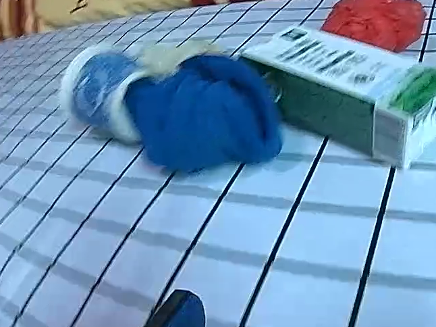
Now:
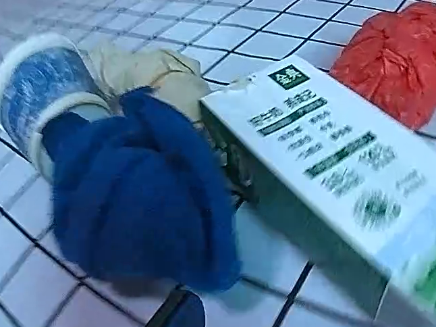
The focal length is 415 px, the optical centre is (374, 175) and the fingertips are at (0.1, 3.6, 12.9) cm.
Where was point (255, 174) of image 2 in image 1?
[282, 90]
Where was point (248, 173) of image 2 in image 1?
[277, 91]
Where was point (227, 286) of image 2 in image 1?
[276, 151]
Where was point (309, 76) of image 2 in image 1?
[306, 33]
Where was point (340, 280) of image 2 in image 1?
[346, 142]
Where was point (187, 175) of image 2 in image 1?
[242, 90]
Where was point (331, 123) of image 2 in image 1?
[326, 50]
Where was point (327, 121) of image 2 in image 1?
[323, 49]
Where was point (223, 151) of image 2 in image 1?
[261, 78]
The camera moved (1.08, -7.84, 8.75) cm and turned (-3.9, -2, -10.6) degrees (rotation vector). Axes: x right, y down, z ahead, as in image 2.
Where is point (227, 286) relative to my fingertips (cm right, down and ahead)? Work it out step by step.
Match in image 1: (276, 151)
Lens distortion: noticeable, but triangulation still works here
Corrected for the turn = (276, 151) rotated by (3.9, 2, 10.6) degrees = (299, 107)
Disparity in y = 107 - 286 = -179 px
Pixels from centre = 107 - 175 = -68 px
Depth = (focal length * move down - pixels from centre * move ahead) / disparity = (415 * (-7.84) - (-68) * 8.75) / (-179) = (-3253.6 - (-595)) / (-179) = -2658.6 / (-179) = 14.9 cm
Right of the camera ~ -5.7 cm
Down from the camera ~ 4.3 cm
Offset = (right, down, depth) - fingertips = (-5.7, 4.3, 14.9) - (0.1, 3.6, 12.9) = (-5.8, 0.7, 2.0) cm
Between the fingers? no
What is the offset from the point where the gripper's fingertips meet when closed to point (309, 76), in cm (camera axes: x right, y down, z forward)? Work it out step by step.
Match in image 1: (306, 33)
Lens distortion: too large to triangulate
Depth by eye ~ 17.5 cm
Right of the camera = (x - centre x) * depth / focal length = (309 - 374) * 17.5 / 415 = -2.7 cm
Down from the camera = (y - centre y) * depth / focal length = (76 - 175) * 17.5 / 415 = -4.2 cm
Offset = (right, down, depth) - fingertips = (-2.7, -4.2, 17.5) - (0.1, 3.6, 12.9) = (-2.8, -7.8, 4.6) cm
Between the fingers? no
